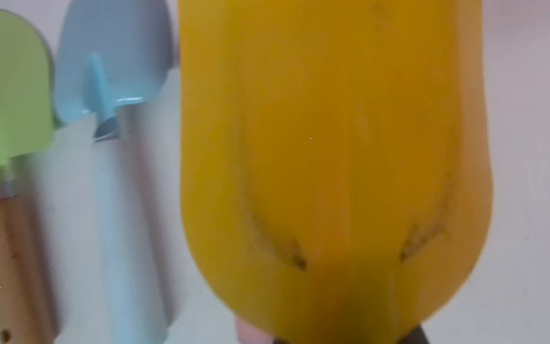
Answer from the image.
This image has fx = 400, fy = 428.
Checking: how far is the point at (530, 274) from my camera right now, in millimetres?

185 millimetres

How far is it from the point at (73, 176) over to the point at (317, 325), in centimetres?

22.5 centimetres

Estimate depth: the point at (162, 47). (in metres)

0.234 metres

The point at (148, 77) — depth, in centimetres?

22.7 centimetres

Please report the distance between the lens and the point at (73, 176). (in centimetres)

26.2 centimetres

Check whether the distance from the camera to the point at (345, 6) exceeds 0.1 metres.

no

